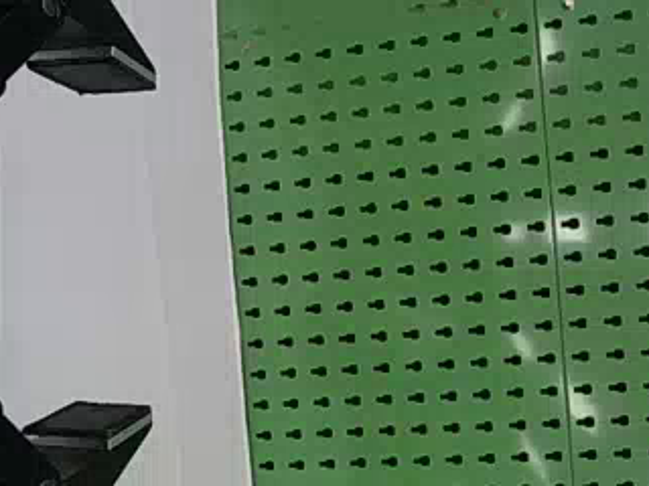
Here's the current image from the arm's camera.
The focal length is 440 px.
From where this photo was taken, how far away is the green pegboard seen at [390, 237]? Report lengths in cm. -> 61 cm
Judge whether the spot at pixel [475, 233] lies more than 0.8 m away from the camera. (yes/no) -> no
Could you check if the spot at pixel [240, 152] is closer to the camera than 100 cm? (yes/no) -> yes
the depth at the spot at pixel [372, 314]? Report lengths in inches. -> 24 in
